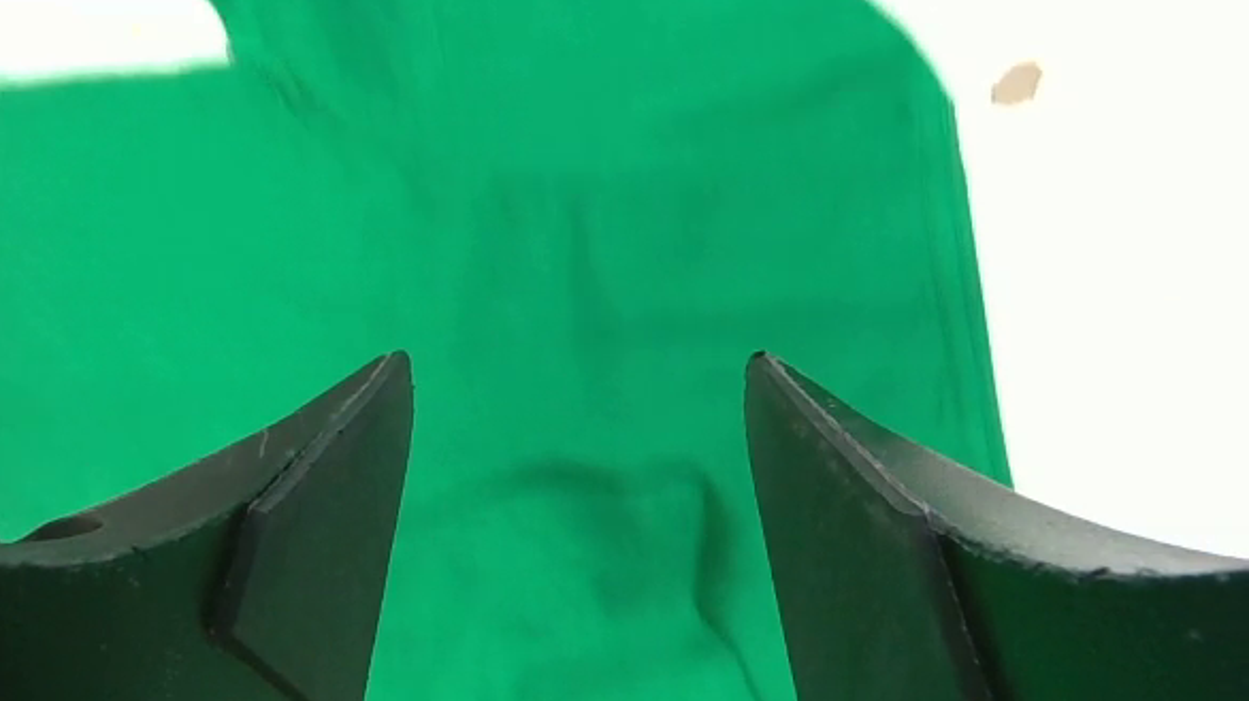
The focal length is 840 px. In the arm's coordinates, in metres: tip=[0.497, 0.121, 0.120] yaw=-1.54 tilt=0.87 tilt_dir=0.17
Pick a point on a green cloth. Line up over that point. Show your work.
Green cloth: pixel (555, 124)
Where the gripper would land: (638, 330)
Gap right in the picture ≈ -0.024 m
Gap up in the picture ≈ 0.061 m
Picture right, in the arm's axes = (cos(yaw), sin(yaw)) = (cos(-1.54), sin(-1.54)) = (0.031, -1.000)
Picture up, in the arm's axes = (-sin(yaw), cos(yaw)) = (1.000, 0.031)
Move = gap right · picture right + gap up · picture up = -0.024 · (0.031, -1.000) + 0.061 · (1.000, 0.031) = (0.060, 0.026) m
New position = tip + move = (0.497, 0.121) + (0.060, 0.026) = (0.557, 0.147) m
Distance to move = √(0.060² + 0.026²) = 0.065 m
Lined up before the move (within 0.02 m)? 0.065 ≥ 0.02, so no
